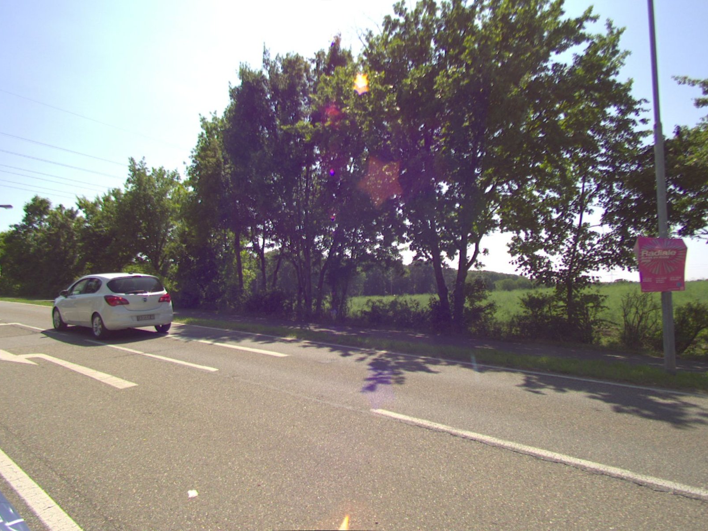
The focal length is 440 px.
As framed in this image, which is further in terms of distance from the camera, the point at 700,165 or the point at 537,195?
the point at 537,195

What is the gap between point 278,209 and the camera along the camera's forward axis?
1708 cm

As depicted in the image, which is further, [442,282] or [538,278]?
[442,282]

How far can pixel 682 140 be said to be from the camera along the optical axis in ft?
38.3

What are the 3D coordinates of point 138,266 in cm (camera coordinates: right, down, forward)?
(-1711, 6, 3413)

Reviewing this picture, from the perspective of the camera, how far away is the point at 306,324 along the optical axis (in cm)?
1698

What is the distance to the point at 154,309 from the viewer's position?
876 cm

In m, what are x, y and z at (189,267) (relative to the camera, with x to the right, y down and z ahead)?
(-9.29, 0.11, 24.38)

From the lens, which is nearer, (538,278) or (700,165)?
(700,165)

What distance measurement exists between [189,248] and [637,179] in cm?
2068

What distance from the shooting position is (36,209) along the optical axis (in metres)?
40.9

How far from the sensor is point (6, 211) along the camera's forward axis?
1158 inches

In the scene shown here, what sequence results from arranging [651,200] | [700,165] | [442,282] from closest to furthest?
[700,165] → [651,200] → [442,282]

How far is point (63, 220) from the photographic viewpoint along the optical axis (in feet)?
120

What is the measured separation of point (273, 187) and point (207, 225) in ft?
24.6

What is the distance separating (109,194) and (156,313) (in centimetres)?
2444

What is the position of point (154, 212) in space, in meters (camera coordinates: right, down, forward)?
(-13.15, -3.38, 28.29)

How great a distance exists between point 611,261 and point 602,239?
1.23m

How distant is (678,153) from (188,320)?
12511 mm

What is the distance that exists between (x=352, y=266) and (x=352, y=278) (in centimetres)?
53

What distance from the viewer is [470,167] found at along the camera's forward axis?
40.3 ft

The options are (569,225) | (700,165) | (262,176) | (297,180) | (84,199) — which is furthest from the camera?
(84,199)

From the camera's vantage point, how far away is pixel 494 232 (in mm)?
16562
